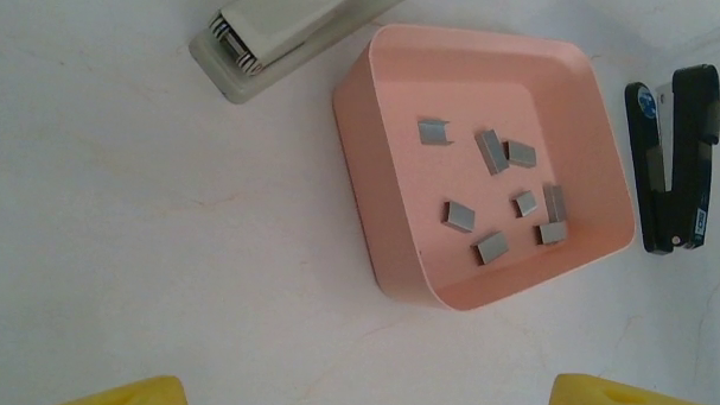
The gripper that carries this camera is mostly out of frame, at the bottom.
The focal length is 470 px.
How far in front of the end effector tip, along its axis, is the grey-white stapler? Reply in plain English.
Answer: The axial distance from the jaws to the grey-white stapler is 0.133 m.
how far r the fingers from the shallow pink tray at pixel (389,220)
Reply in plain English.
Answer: The straight-line distance between the gripper tips and the shallow pink tray is 0.115 m.
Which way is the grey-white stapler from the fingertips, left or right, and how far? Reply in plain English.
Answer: Measured sideways from the fingers, the position of the grey-white stapler is 0.024 m to the left.
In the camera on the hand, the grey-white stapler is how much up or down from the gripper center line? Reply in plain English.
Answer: In the end effector frame, the vertical misalignment between the approach axis and the grey-white stapler is 0.066 m up.
